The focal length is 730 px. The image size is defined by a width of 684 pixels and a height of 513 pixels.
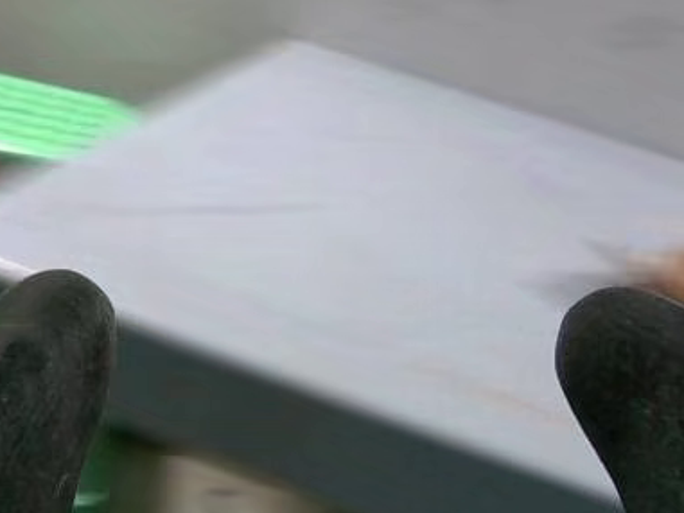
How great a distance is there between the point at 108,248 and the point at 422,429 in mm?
159

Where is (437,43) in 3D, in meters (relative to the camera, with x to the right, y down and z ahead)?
(0.123, -0.279, 0.955)

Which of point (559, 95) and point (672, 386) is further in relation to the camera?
point (559, 95)

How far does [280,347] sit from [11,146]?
65.4 cm

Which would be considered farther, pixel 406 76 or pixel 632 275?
pixel 406 76

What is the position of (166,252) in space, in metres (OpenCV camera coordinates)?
(-0.082, -0.002, 0.333)

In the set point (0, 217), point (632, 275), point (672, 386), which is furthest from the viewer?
point (632, 275)

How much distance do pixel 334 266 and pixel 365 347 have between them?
0.068 meters

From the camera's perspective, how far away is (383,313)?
0.343m

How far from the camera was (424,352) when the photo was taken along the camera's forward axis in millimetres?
323

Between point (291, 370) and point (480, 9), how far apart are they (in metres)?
0.765

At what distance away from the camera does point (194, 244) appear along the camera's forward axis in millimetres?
348

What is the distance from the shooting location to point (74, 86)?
3.337 feet

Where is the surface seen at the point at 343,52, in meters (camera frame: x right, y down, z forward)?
(0.002, -0.272, 0.965)

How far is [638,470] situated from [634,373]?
1.1 cm

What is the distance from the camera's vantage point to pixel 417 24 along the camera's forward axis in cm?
94.7

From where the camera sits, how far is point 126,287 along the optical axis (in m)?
0.300

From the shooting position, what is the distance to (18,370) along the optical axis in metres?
0.070

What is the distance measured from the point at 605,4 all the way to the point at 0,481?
995 millimetres

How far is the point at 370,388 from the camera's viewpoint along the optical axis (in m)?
0.288

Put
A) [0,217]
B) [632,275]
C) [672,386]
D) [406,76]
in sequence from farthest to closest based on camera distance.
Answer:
[406,76], [632,275], [0,217], [672,386]

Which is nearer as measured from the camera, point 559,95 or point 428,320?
point 428,320

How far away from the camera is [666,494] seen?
0.266 feet
